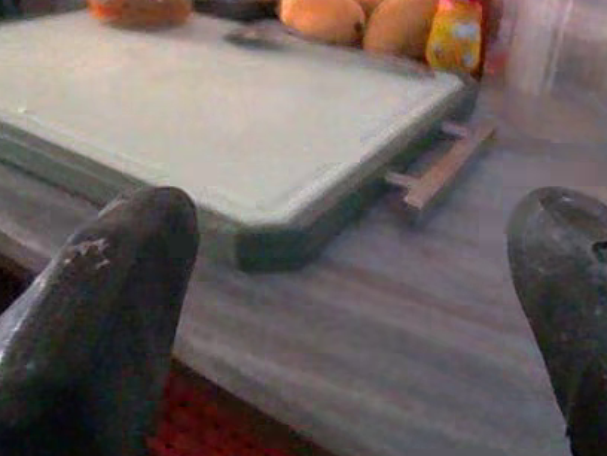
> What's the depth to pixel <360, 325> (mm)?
237
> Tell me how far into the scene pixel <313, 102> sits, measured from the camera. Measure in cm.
39.2
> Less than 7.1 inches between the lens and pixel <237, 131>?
No
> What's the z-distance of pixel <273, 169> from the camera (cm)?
30.0
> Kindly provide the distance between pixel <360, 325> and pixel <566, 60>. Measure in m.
0.250
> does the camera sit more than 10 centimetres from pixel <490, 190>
Yes
